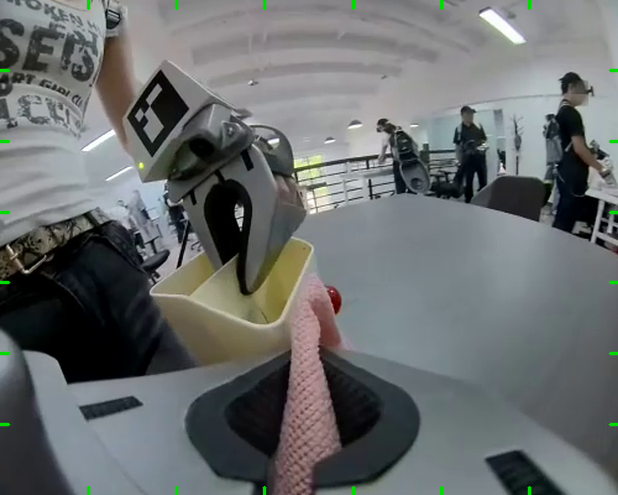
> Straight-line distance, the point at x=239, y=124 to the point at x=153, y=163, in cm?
7.7 cm
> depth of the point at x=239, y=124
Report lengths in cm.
12.3 cm
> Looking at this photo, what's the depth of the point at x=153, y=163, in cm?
11.7 cm
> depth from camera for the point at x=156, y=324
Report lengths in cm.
22.9 cm
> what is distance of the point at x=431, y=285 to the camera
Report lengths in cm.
22.0 cm
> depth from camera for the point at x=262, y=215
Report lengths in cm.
13.6 cm
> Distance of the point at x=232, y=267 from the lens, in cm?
14.6 cm
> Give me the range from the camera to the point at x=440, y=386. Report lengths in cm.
10.6 cm
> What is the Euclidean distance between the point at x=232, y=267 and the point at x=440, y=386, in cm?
19.5 cm
